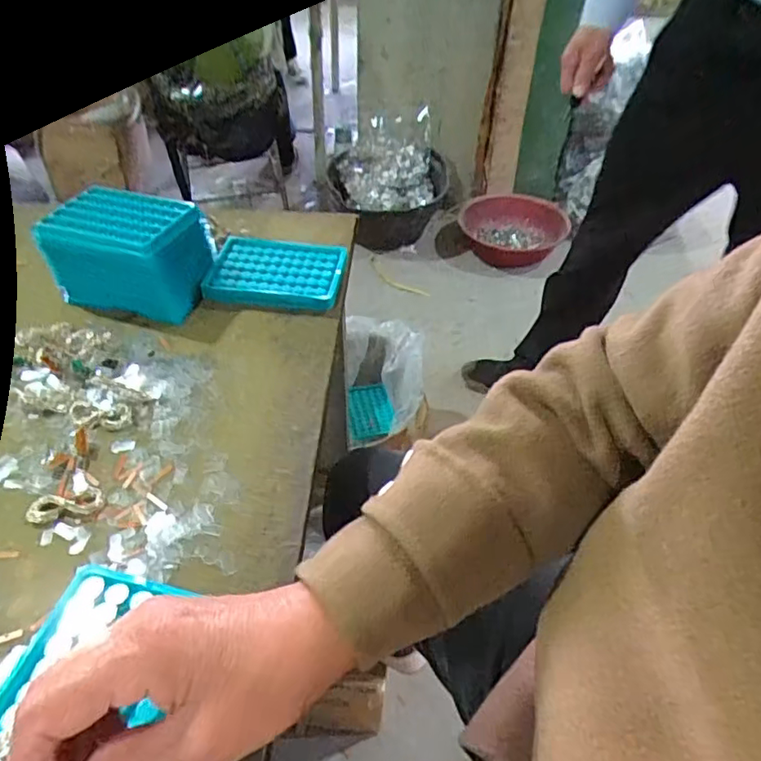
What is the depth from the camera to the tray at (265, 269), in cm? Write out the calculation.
Edge pixels: (209, 270), (341, 284)
True size across the view: about 13.6 cm
Apparent size = sqrt((341 - 209)^2 + (284 - 270)^2) = 133 px
Focal length: about 570 px
Distance = focal length * true size / apparent size = 570 * 13.6 / 133 = 58.3 cm
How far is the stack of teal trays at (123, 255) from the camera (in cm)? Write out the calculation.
Edge pixels: (36, 246), (213, 246)
True size across the view: about 17.0 cm
Apparent size = 213 - 36 = 177 px
Distance = focal length * true size / apparent size = 570 * 17.0 / 177 = 54.7 cm
